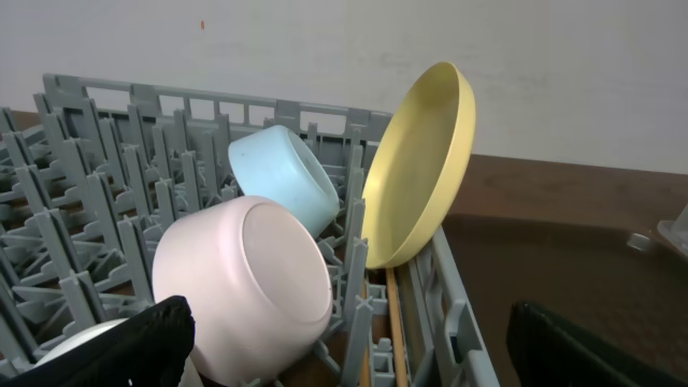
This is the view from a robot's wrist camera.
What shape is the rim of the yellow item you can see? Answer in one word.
Round
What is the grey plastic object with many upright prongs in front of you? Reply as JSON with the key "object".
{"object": "dish rack"}
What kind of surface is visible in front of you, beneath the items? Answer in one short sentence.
It is a dark brown tabletop against a plain pale wall.
Forward gap along the gripper's pointing direction between gripper tips and the dish rack @ x=98, y=183? Reply in plain English.
The fingertips would come level with the dish rack @ x=98, y=183 after a forward move of 18.1 cm.
My fingers vs the dish rack @ x=98, y=183: how far apart, left to right? Reply in plain English.
The TCP must translate sideways to align with the dish rack @ x=98, y=183, by 19.8 cm left.
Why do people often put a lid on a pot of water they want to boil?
To trap heat so it boils faster
